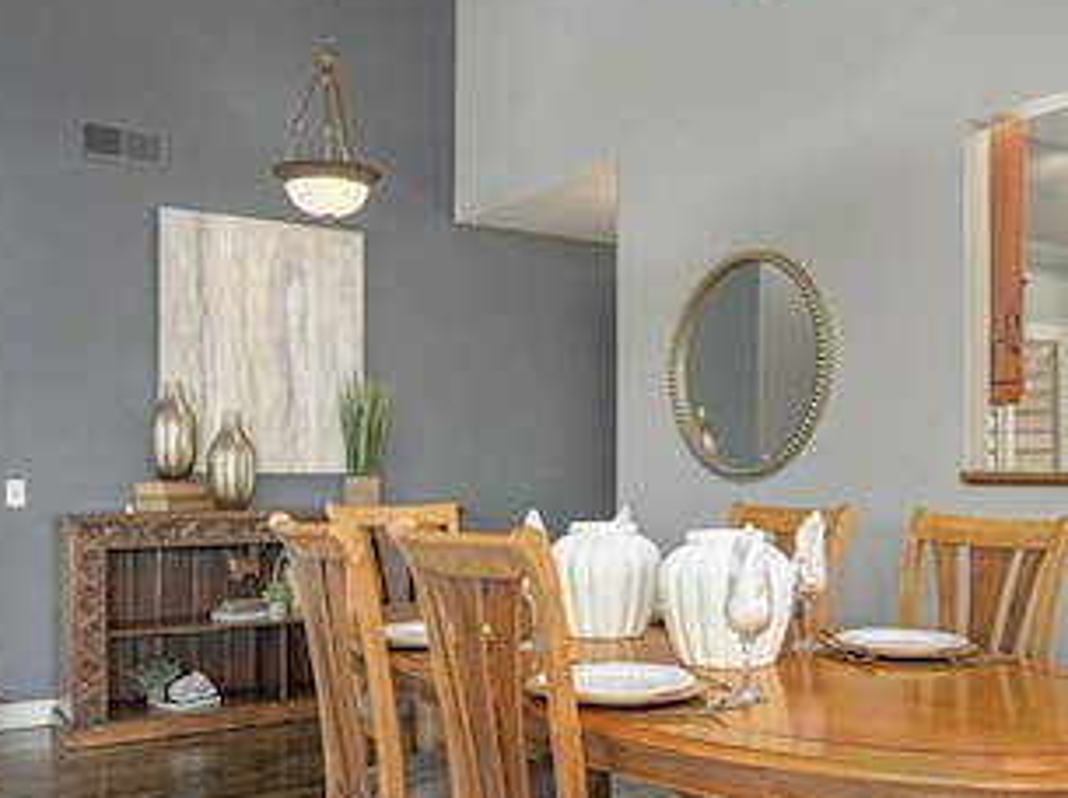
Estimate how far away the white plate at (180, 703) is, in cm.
489.8
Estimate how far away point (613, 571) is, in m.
2.504
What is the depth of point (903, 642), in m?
2.338
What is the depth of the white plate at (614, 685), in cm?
189.6
